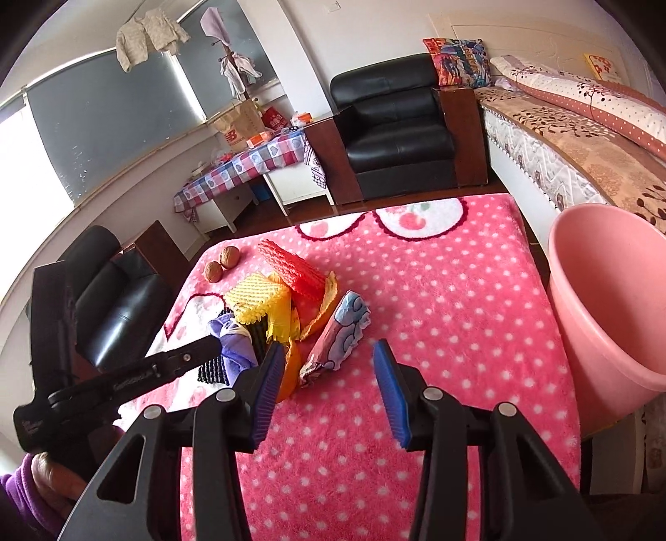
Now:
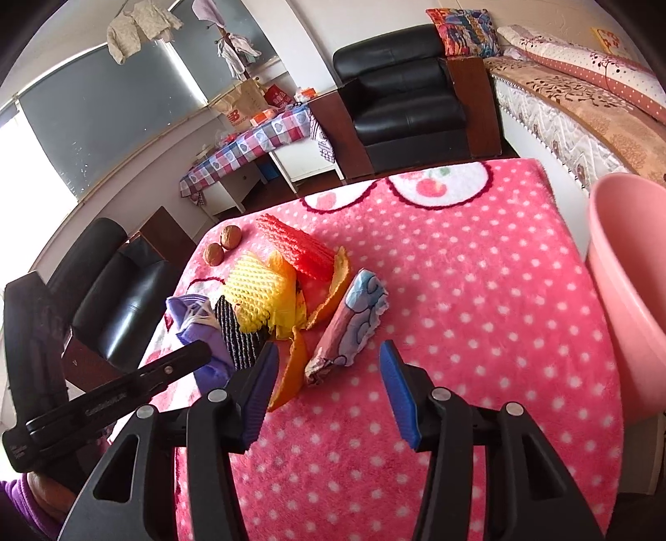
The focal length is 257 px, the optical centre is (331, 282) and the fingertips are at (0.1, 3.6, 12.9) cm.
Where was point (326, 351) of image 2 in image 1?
[318, 356]
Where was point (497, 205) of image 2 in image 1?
[469, 237]
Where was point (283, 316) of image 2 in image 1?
[280, 328]
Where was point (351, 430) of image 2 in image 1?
[338, 423]
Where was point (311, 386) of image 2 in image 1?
[303, 387]
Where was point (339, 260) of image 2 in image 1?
[330, 283]
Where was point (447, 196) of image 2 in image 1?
[426, 229]
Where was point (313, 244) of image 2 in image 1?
[307, 269]
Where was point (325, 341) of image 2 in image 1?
[317, 348]
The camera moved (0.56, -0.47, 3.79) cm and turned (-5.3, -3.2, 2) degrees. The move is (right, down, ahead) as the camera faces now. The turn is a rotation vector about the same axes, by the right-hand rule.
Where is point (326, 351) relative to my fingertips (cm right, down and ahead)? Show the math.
Same point in image 1: (318, 356)
Lens distortion: small
Without the rotation = (318, 356) rotated by (5.3, 3.2, -2) degrees = (335, 331)
Shift in y = 331 - 351 = -20 px
Pixels from centre = 331 - 282 = 49 px
Depth = (focal length * move down - pixels from centre * move ahead) / shift = (257 * (-0.47) - 49 * 3.79) / (-20) = (-120.79 - 185.71) / (-20) = -306.5 / (-20) = 15.3 cm
Right of the camera = (x - centre x) * depth / focal length = (326 - 331) * 15.3 / 257 = -0.3 cm
Down from the camera = (y - centre y) * depth / focal length = (351 - 282) * 15.3 / 257 = 4.1 cm
From the fingertips = (right, down, depth) - fingertips = (-0.3, 4.1, 15.3) - (0.1, 3.6, 12.9) = (-0.4, 0.5, 2.4) cm
Between the fingers? no
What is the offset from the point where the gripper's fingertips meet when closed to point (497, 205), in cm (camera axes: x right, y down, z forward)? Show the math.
Same point in image 1: (469, 237)
Lens distortion: too large to triangulate
Estimated depth ≈ 19.8 cm
Right of the camera ≈ 15.7 cm
Down from the camera ≈ -7.3 cm
From the fingertips = (right, down, depth) - fingertips = (15.7, -7.3, 19.8) - (0.1, 3.6, 12.9) = (15.6, -10.9, 6.9) cm
Between the fingers? no
